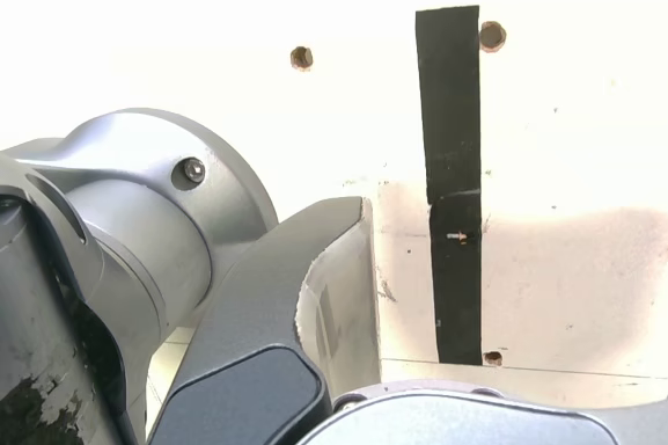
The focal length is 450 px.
the tape strip depth value	6.7 inches
the tape strip aperture needed	0.8 inches
